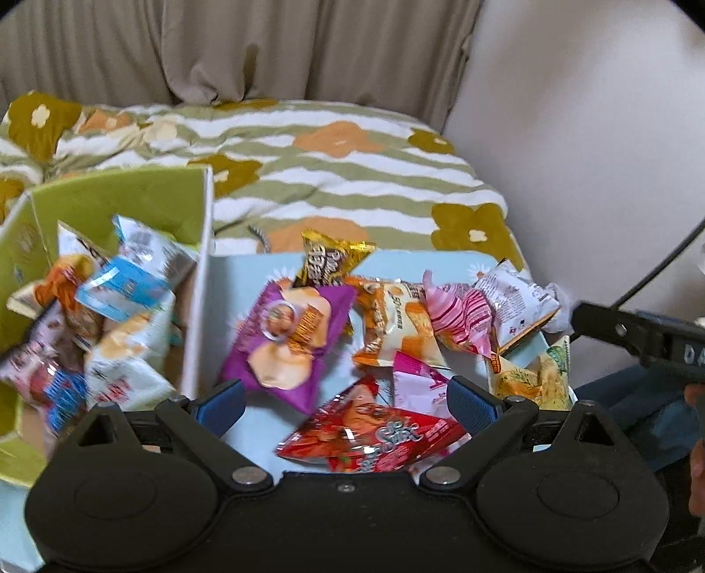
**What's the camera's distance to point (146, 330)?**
About 0.230 m

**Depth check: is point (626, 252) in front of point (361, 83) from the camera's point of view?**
Yep

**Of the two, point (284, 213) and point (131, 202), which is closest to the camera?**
Point (131, 202)

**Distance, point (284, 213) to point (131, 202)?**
About 0.441 m

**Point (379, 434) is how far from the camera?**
About 0.216 m

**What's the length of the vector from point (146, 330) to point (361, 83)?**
About 1.388 m

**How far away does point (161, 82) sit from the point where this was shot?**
About 0.943 m

